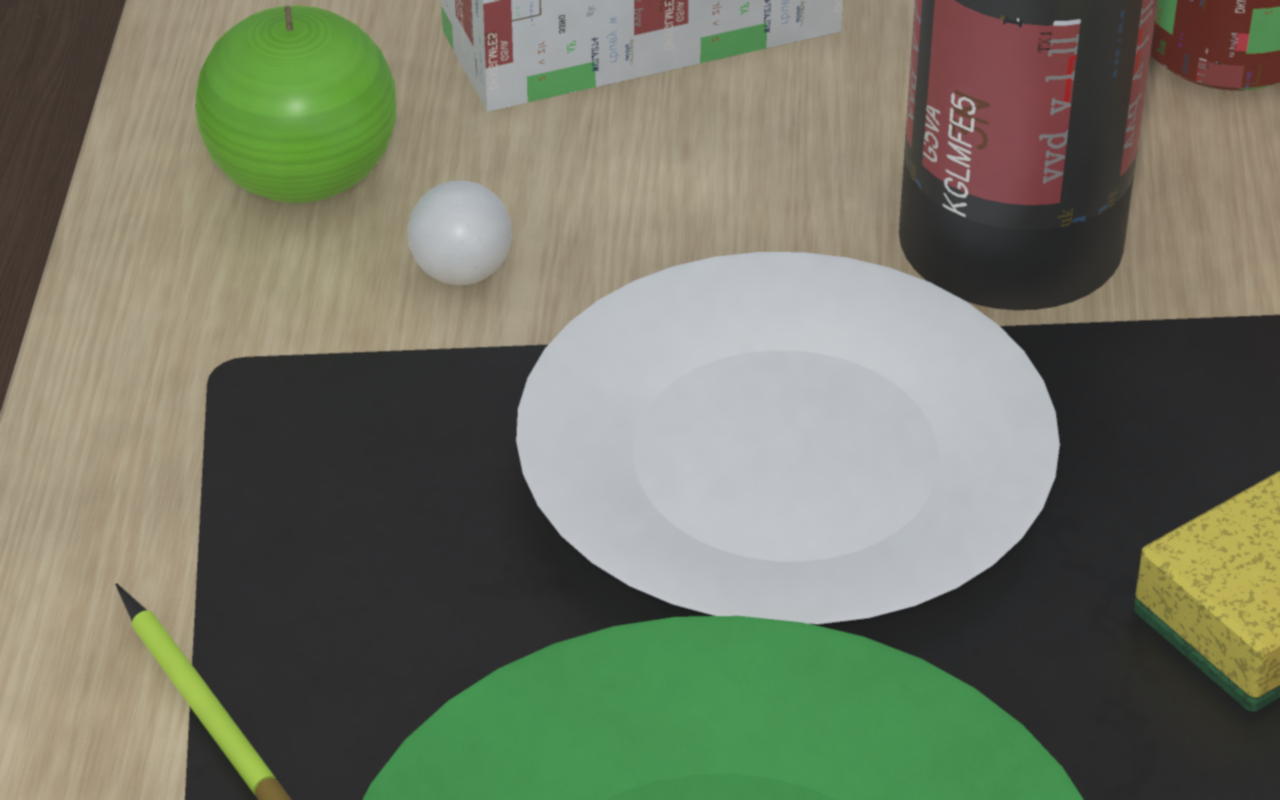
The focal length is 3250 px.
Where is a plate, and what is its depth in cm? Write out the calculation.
Location: (787, 437)
Opposite edges: (518, 413), (1057, 459)
Size in pixels = √((1057 − 518)² + (459 − 413)²) = 541 px
Real size ≈ 19.3 cm
Depth = focal length × real size / size in pixels = 3250 × 19.3 / 541 = 115.9 cm
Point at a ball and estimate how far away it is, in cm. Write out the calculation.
Location: (459, 232)
Opposite edges: (408, 233), (511, 233)
Size in pixels = 511 − 408 = 103 px
Real size ≈ 3.9 cm
Depth = focal length × real size / size in pixels = 3250 × 3.9 / 103 = 123.1 cm
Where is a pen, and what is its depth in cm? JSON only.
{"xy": [203, 701], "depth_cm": 108.0}
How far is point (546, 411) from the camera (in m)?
1.174
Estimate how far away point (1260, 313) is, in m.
1.238
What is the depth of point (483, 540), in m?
1.147
